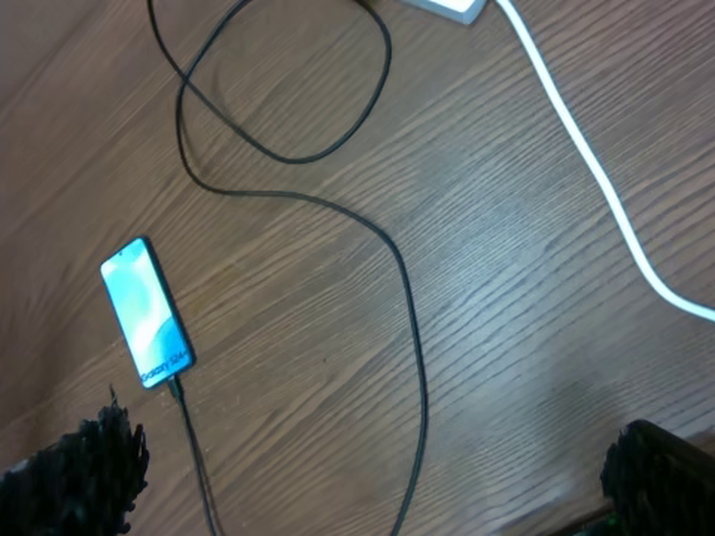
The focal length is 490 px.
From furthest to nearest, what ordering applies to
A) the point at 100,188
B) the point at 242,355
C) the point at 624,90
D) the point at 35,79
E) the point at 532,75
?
1. the point at 35,79
2. the point at 100,188
3. the point at 242,355
4. the point at 532,75
5. the point at 624,90

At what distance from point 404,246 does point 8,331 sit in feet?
1.777

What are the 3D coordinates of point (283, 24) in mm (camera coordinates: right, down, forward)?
(-76, -252, 503)

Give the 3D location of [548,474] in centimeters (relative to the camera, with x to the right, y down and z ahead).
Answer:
(15.6, 16.8, 38.4)

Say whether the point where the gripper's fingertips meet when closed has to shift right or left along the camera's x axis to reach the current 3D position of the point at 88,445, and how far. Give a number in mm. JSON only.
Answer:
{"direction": "left", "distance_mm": 49}

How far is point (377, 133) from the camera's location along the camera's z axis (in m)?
0.455

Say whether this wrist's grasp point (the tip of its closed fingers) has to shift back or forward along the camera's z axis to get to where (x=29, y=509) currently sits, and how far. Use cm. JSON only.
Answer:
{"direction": "back", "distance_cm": 2.8}

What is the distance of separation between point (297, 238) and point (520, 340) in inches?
9.14

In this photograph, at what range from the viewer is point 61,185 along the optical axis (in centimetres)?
62.0

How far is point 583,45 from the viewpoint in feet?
1.269

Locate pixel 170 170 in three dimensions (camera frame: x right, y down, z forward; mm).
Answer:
(-208, -109, 552)

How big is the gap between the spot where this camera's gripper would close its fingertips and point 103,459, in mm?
50

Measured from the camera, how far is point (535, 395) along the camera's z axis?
1.280 ft

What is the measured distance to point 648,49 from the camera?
14.45 inches

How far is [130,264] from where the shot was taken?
0.558 m

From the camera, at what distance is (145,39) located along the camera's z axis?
0.578 m

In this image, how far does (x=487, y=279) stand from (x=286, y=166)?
230 mm

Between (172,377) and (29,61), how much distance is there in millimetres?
454

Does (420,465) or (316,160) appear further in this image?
(316,160)

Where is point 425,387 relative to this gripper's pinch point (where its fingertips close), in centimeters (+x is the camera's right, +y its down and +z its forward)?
(5.5, 7.2, 33.2)

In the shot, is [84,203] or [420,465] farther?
[84,203]

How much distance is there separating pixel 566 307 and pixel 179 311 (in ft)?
1.295

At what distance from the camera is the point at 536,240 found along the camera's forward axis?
0.395 m

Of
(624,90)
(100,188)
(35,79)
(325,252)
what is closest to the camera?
(624,90)

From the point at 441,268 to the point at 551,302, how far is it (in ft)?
0.318

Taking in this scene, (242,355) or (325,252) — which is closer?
(325,252)

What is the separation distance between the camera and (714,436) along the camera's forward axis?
1.112 ft
